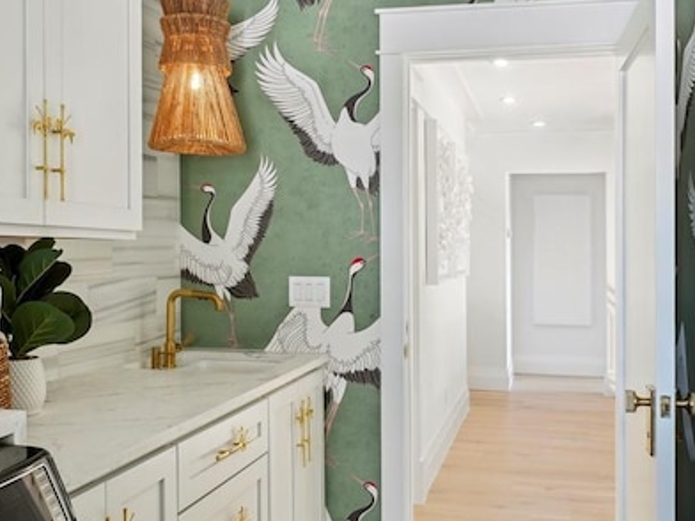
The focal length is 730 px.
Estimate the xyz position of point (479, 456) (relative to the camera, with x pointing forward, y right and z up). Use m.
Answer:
(4.66, 0.85, -1.25)

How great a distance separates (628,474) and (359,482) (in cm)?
100

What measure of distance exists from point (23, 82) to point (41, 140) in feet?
0.43

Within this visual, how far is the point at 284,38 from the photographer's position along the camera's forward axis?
2812mm

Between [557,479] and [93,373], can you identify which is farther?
[557,479]

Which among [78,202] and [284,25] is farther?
[284,25]

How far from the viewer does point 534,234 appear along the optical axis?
24.6 ft

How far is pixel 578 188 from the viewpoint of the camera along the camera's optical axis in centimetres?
737

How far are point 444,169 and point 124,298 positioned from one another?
9.09ft

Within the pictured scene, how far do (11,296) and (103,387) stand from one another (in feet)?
1.68

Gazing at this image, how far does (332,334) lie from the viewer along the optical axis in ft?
9.17

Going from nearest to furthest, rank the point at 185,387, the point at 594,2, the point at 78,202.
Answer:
the point at 78,202, the point at 185,387, the point at 594,2

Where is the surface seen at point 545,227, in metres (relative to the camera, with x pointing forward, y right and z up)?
(7.44, 2.04, 0.34)

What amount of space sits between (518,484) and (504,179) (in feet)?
11.2

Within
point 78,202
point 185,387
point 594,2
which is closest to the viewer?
point 78,202

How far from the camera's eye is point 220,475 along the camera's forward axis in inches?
75.1

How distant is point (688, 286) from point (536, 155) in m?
4.77

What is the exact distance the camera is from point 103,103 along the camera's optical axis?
1878 mm

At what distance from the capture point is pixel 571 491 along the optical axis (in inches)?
155

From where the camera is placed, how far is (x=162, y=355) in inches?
101

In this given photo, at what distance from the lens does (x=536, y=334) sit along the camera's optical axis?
24.6ft

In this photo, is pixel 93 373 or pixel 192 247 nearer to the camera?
pixel 93 373

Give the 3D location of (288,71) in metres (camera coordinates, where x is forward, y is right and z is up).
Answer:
(2.81, -0.23, 0.73)
